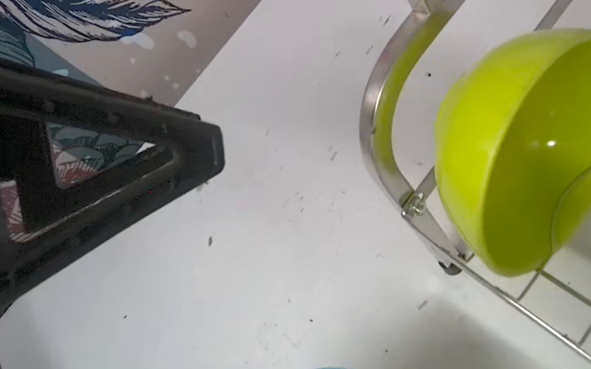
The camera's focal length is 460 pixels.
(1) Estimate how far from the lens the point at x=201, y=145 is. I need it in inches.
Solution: 6.2
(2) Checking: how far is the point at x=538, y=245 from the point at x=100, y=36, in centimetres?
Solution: 57.3
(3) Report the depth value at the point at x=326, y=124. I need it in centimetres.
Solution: 44.2
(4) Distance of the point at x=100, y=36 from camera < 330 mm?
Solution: No.
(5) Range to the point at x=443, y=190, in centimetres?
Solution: 19.6
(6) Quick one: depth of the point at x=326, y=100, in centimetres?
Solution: 45.9
